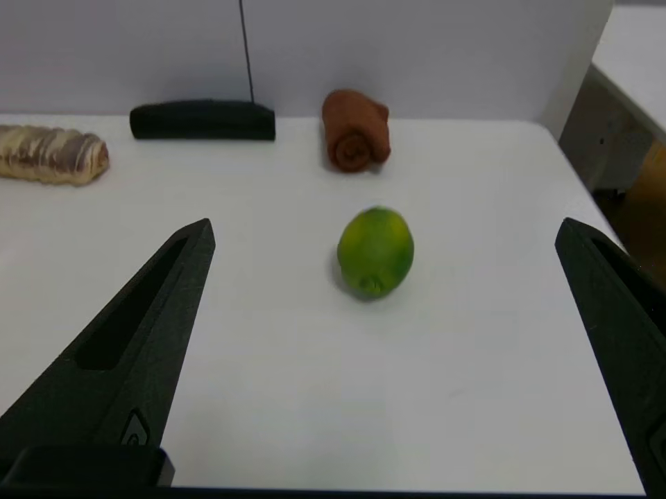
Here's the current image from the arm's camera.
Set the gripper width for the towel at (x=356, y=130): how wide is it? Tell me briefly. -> Around 7.3cm across.
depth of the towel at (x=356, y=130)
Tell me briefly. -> Maybe 48.9cm.
